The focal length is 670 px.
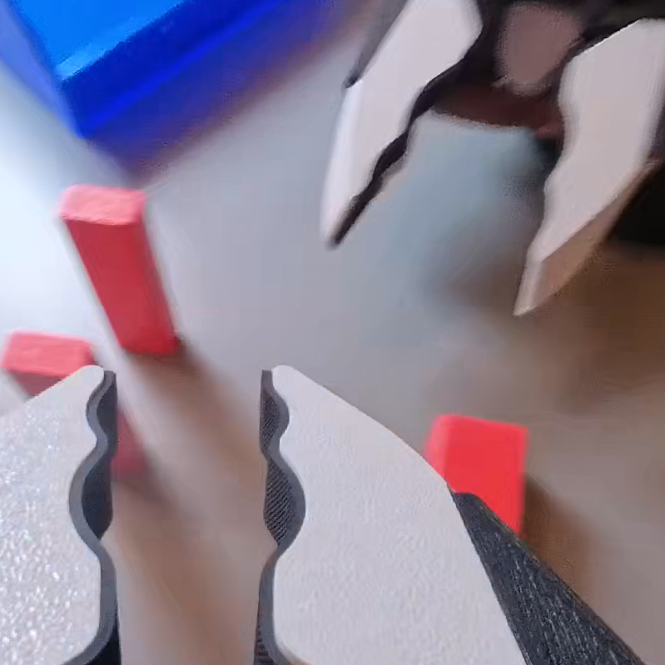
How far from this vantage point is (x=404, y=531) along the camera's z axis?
8.9 cm

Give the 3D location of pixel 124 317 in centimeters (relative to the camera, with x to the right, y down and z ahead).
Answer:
(-9.1, -0.6, 28.0)

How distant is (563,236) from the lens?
249mm

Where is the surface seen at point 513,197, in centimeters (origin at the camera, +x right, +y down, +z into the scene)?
(8.0, -6.1, 35.7)

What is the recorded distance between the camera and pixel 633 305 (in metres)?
0.33

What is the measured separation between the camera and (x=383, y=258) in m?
0.34

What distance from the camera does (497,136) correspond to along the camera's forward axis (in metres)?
0.38

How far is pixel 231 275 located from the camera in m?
0.33

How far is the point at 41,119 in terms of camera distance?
0.38 metres

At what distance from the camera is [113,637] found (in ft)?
0.22

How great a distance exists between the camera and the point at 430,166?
0.37 metres

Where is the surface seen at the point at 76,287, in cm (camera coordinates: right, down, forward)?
(-12.9, -2.3, 32.2)
